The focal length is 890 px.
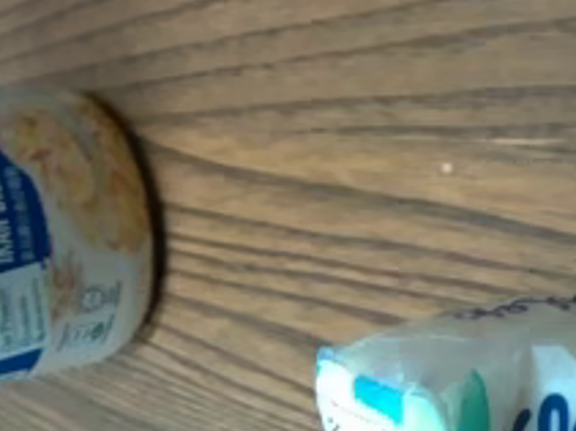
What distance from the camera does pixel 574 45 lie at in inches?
4.84

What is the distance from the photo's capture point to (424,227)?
0.149 metres

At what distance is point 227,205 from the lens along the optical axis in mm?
192

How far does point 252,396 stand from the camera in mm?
194

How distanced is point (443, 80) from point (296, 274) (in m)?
0.053

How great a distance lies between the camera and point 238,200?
189 millimetres

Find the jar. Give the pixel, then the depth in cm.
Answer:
[23,263], 19.2 cm

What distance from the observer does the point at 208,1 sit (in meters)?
0.190

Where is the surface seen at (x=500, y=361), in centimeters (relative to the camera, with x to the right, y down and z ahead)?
(2.2, 1.5, 8.9)

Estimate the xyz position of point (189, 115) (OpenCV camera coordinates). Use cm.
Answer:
(-2.0, -2.1, 20.0)

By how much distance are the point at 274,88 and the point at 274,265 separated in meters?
0.035

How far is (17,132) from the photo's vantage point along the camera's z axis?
0.200 metres

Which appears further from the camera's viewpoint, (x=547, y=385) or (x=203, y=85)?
(x=203, y=85)

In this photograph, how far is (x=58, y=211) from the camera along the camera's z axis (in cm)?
19.7

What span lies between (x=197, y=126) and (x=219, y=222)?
0.068 ft

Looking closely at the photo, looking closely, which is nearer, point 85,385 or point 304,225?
point 304,225

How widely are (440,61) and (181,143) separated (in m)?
0.077

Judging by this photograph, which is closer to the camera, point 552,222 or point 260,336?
point 552,222
